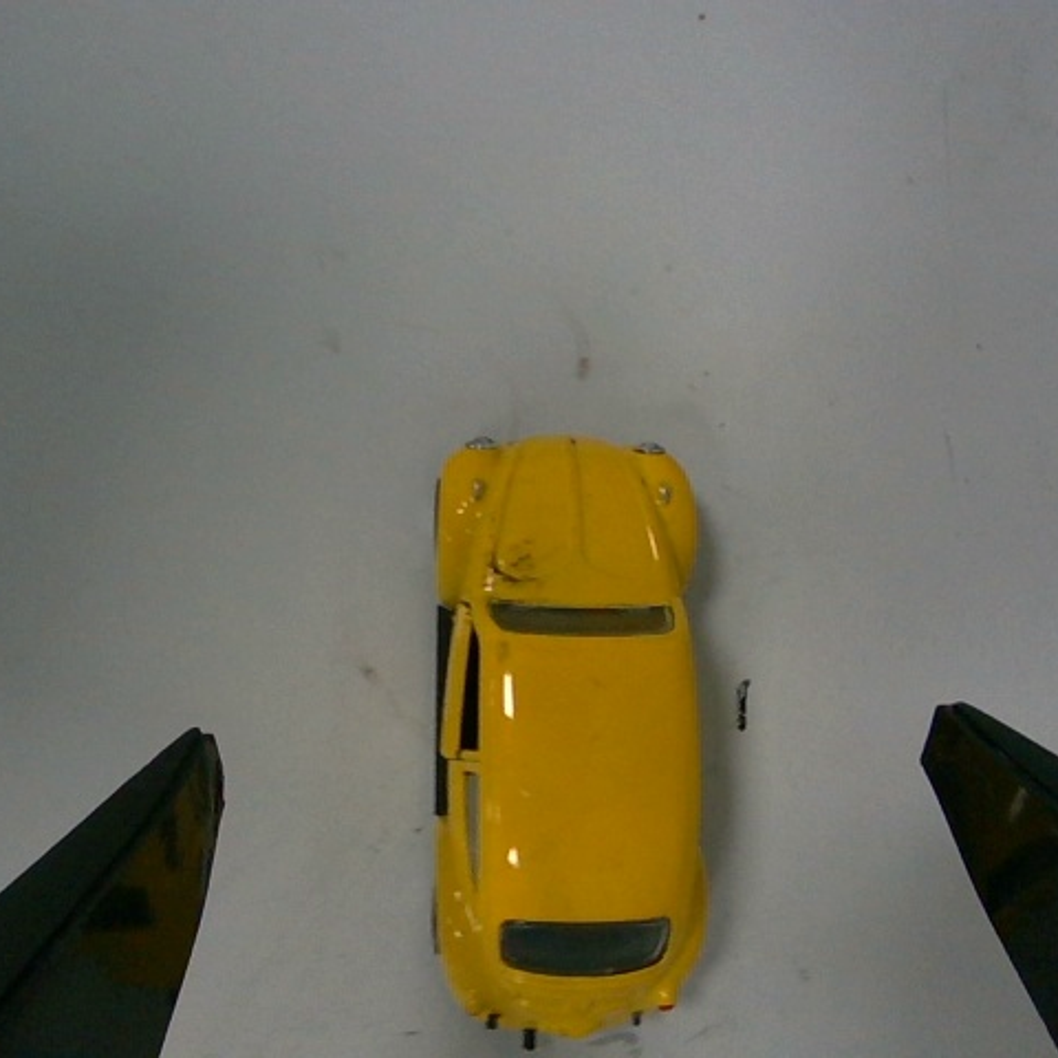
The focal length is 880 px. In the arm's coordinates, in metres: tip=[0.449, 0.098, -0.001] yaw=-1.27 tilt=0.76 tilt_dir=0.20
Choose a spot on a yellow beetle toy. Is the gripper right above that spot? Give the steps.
Yellow beetle toy: at (574, 750)
Going straight down, the gripper lands at: (492, 739)
Offset right in the image ≈ 0.012 m
Offset up in the image ≈ -0.001 m
Image right, in the arm's axes = (cos(yaw), sin(yaw)) = (cos(-1.27), sin(-1.27)) = (0.296, -0.955)
Image up, in the arm's axes = (-sin(yaw), cos(yaw)) = (0.955, 0.296)
Move = offset right · image right + offset up · image up = 0.012 · (0.296, -0.955) + (-0.001) · (0.955, 0.296) = (0.003, -0.012) m
Target = tip + move = (0.449, 0.098) + (0.003, -0.012) = (0.452, 0.086) m
Distance to move = √(0.003² + (-0.012)²) = 0.012 m
Lined up (within 0.02 m)? 0.012 < 0.02, so yes
